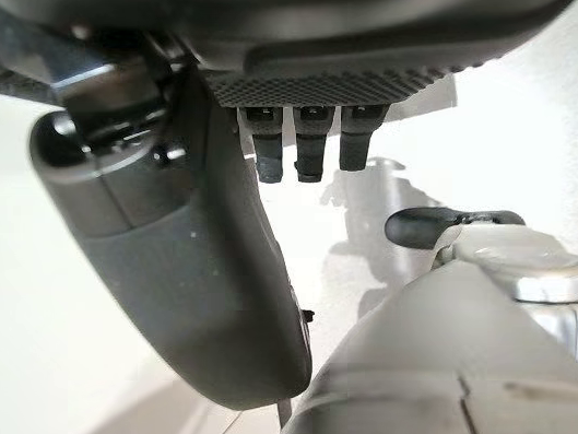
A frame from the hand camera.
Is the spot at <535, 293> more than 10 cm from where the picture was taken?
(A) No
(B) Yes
(B)
